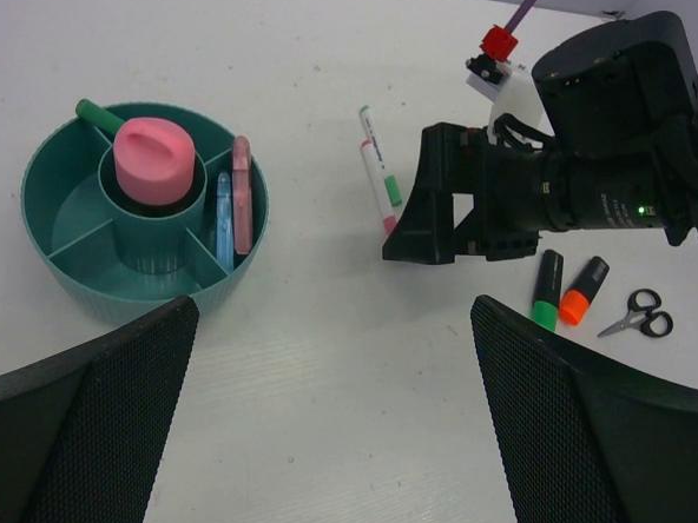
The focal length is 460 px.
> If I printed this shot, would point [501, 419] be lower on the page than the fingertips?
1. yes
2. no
1
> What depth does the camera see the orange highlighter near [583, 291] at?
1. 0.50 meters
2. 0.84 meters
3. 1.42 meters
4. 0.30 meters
1
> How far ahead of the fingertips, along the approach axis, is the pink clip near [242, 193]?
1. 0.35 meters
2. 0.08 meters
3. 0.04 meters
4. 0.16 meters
4
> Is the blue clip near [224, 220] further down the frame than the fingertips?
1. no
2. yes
1
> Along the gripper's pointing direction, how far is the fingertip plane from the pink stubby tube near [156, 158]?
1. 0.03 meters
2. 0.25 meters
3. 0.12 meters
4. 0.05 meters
3
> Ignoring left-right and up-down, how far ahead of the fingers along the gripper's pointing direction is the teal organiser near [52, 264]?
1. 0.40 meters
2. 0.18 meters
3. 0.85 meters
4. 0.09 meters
4
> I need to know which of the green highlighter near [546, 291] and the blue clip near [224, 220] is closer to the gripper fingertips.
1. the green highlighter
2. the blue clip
2
